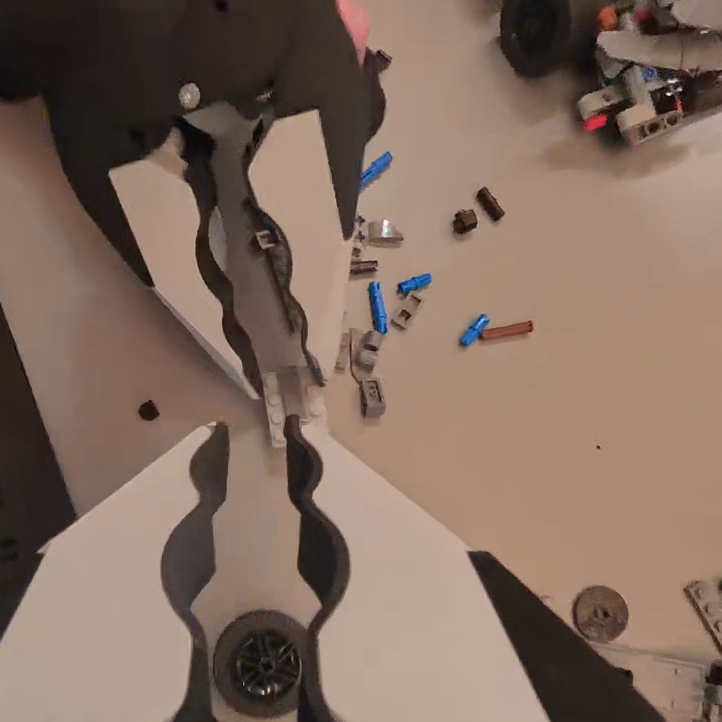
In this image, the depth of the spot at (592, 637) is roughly 28.0 centimetres.
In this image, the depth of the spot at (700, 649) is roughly 29.0 centimetres.
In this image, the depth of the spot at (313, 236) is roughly 22.4 centimetres.
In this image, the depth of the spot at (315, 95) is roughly 20.3 centimetres.
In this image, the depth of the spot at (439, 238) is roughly 32.3 centimetres.
